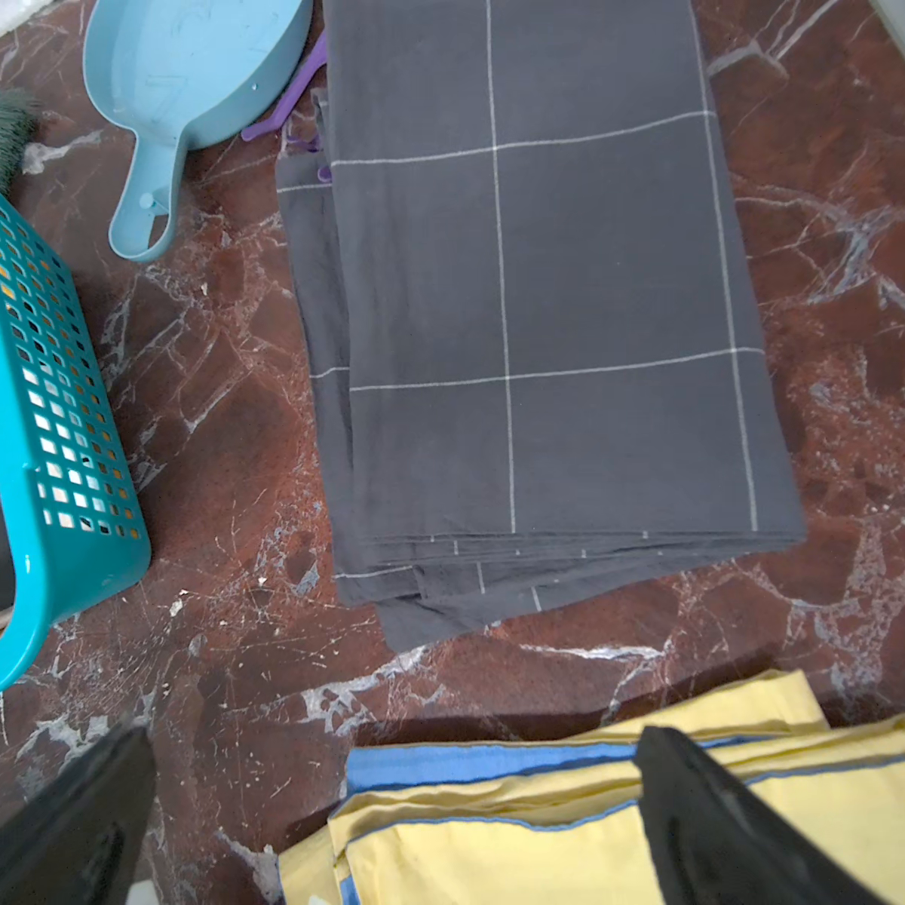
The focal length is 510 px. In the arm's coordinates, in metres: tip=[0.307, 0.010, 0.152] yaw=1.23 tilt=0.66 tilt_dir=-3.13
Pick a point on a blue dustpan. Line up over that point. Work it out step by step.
Blue dustpan: pixel (185, 64)
Where the gripper would land: (480, 620)
Offset right in the image ≈ -0.173 m
Offset up in the image ≈ 0.303 m
Image right, in the arm's axes = (cos(yaw), sin(yaw)) = (cos(1.23), sin(1.23)) = (0.334, 0.942)
Image up, in the arm's axes = (-sin(yaw), cos(yaw)) = (-0.942, 0.334)
Move = offset right * image right + offset up * image up = -0.173 * (0.334, 0.942) + 0.303 * (-0.942, 0.334) = (-0.343, -0.062) m
Target = tip + move = (0.307, 0.010) + (-0.343, -0.062) = (-0.036, -0.052) m
Length of the move = sqrt((-0.343)^2 + (-0.062)^2) = 0.349 m
Already lined up (within 0.02 m)? 0.349 >= 0.02, so no
